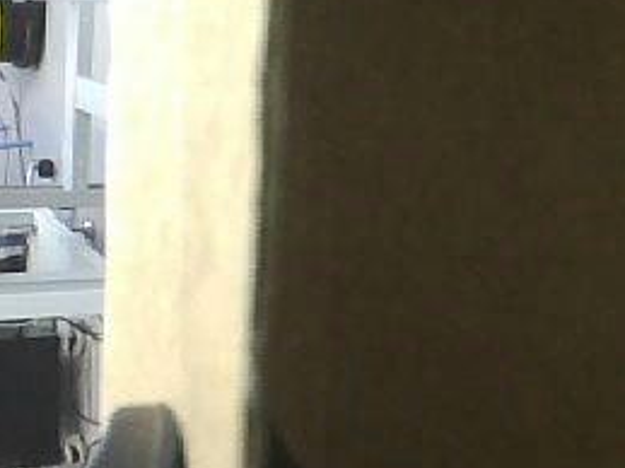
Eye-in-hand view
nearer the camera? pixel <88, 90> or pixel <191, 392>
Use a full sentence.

When pixel <88, 90> and pixel <191, 392> are compared by distance to the camera, the closer is pixel <191, 392>.

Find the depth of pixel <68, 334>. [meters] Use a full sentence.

The camera sees pixel <68, 334> at a depth of 3.21 meters.

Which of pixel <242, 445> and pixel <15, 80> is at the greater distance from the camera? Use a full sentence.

Of pixel <242, 445> and pixel <15, 80>, the one farther from the camera is pixel <15, 80>.

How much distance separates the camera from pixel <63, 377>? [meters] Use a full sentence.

The camera sees pixel <63, 377> at a depth of 3.26 meters.

